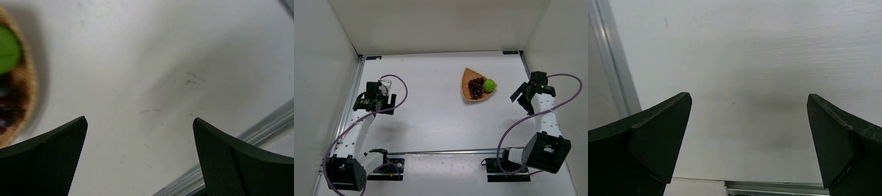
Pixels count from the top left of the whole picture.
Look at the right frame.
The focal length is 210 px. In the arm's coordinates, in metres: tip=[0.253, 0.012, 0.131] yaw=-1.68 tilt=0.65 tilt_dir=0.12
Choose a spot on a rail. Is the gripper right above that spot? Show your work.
Rail: at (612, 67)
Going straight down, the gripper lands at: (767, 63)
Error right in the picture ~ -0.263 m
Error up in the picture ~ -0.022 m
Picture right, in the arm's axes = (cos(yaw), sin(yaw)) = (cos(-1.68), sin(-1.68)) = (-0.109, -0.994)
Picture up, in the arm's axes = (-sin(yaw), cos(yaw)) = (0.994, -0.109)
Move = error right * picture right + error up * picture up = -0.263 * (-0.109, -0.994) + (-0.022) * (0.994, -0.109) = (0.007, 0.264) m
Goal = tip + move = (0.253, 0.012) + (0.007, 0.264) = (0.260, 0.276) m
Length of the move = sqrt(0.007**2 + 0.264**2) = 0.264 m
Lined up (within 0.02 m)? 0.264 >= 0.02, so no
